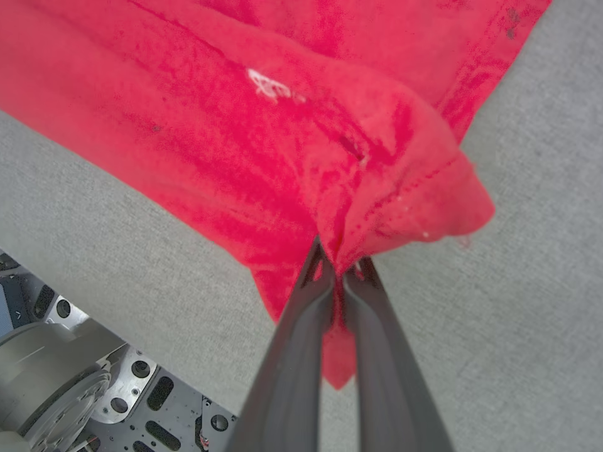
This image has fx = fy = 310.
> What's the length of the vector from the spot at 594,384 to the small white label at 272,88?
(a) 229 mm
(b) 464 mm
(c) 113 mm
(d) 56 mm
(a)
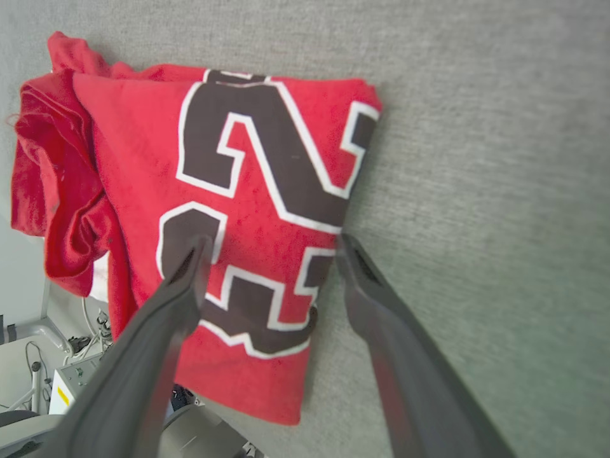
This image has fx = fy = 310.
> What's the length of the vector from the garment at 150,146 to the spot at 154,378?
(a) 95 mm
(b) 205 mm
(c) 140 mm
(a)
